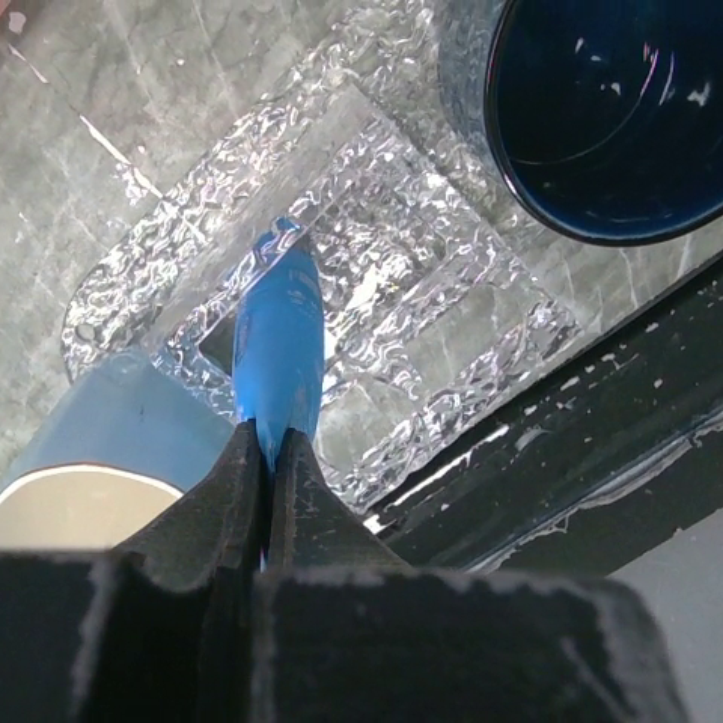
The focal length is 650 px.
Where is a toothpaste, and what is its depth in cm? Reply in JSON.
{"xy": [279, 339], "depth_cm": 17.8}
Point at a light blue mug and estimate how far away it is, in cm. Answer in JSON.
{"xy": [106, 437], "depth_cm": 19.7}
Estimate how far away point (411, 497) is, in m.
0.334
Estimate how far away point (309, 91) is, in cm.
24.7
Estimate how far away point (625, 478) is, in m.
0.323
